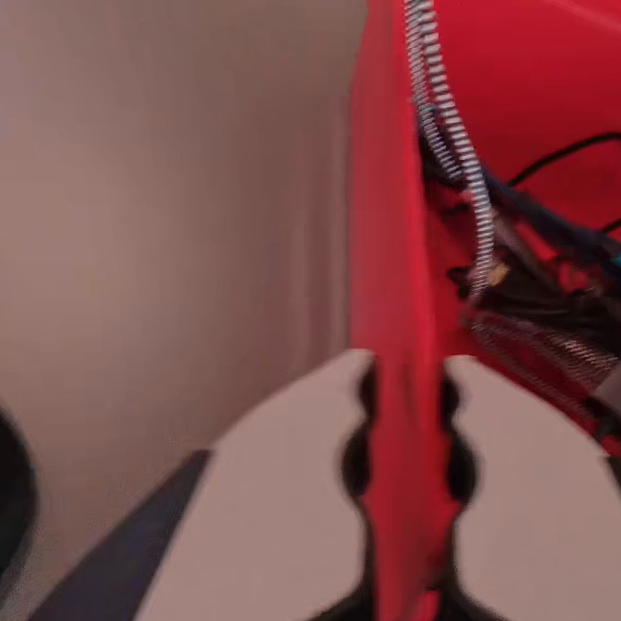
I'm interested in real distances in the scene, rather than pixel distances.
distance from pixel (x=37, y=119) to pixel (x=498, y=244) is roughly 19.5 centimeters
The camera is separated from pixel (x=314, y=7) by 37.0 centimeters.
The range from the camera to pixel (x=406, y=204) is 15.1 centimeters.
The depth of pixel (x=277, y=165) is 28.9 centimeters.
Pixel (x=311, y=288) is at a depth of 25.2 centimeters.
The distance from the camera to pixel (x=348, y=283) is 25.7 centimeters.
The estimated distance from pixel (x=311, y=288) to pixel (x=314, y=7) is 20.3 centimeters.
